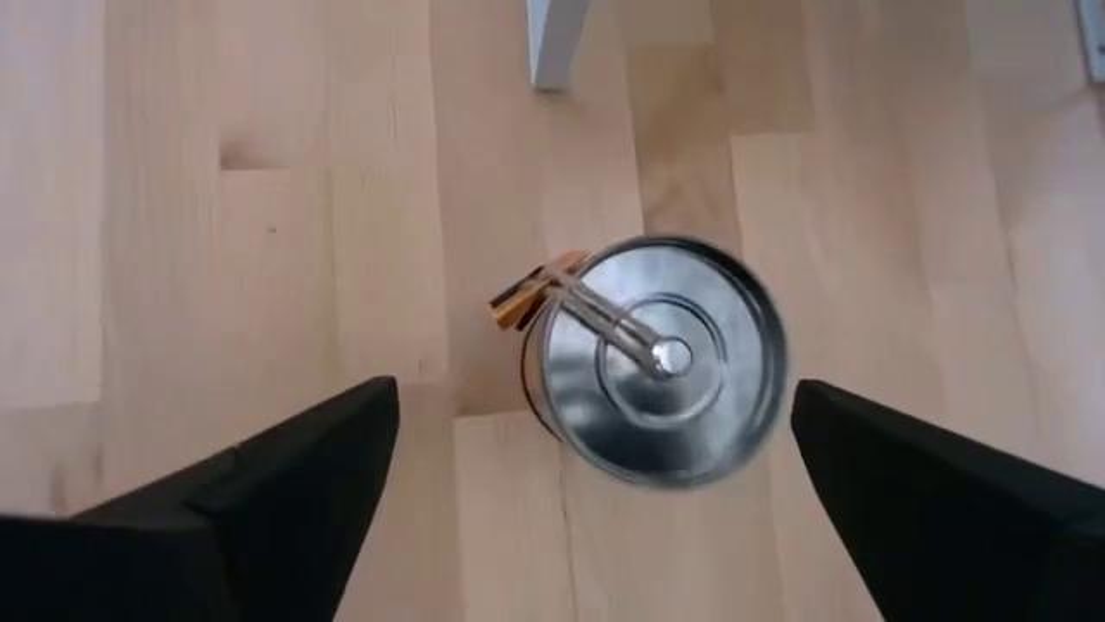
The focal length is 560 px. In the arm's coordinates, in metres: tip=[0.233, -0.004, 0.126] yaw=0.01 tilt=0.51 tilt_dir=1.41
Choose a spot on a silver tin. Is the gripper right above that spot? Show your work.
Silver tin: pixel (669, 432)
Spot straight below the gripper: (572, 399)
Error right in the image ~ 0.027 m
Error up in the image ~ -0.009 m
Image right, in the arm's axes = (cos(yaw), sin(yaw)) = (cos(0.01), sin(0.01)) = (1.000, 0.010)
Image up, in the arm's axes = (-sin(yaw), cos(yaw)) = (-0.010, 1.000)
Move = error right * image right + error up * image up = 0.027 * (1.000, 0.010) + (-0.009) * (-0.010, 1.000) = (0.027, -0.009) m
New position = tip + move = (0.233, -0.004) + (0.027, -0.009) = (0.260, -0.013) m
Distance to move = sqrt(0.027**2 + (-0.009)**2) = 0.028 m
Lined up (within 0.02 m)? 0.028 >= 0.02, so no
